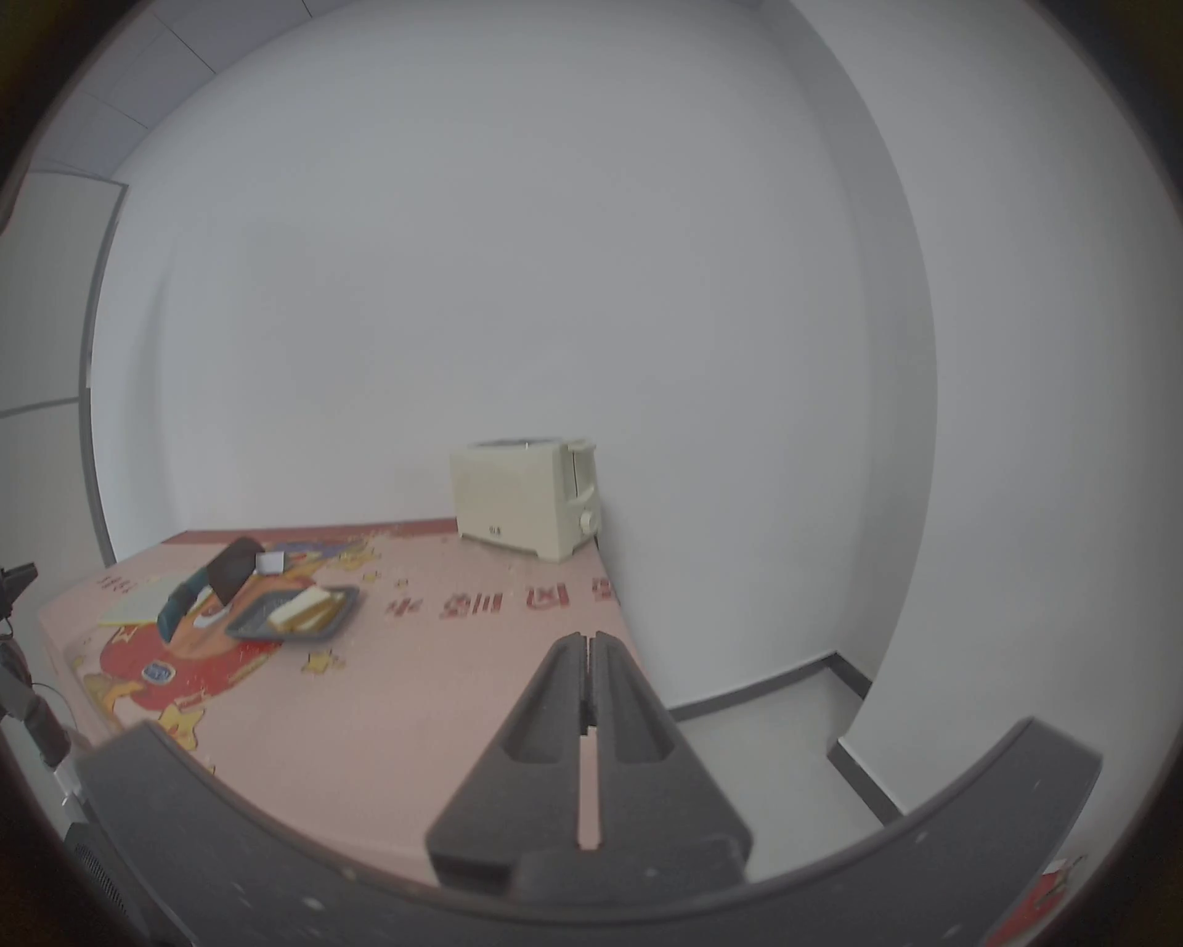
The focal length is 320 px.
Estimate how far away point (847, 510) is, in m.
0.797
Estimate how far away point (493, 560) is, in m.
0.443
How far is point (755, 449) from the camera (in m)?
0.718
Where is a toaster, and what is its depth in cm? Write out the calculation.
Position in the image: (524, 494)
Edge pixels: (523, 439), (527, 550)
Size in pixels = sqrt((527 - 523)^2 + (550 - 439)^2) = 111 px
Real size: about 16.0 cm
Depth = focal length * real size / size in pixels = 320 * 16.0 / 111 = 46.1 cm
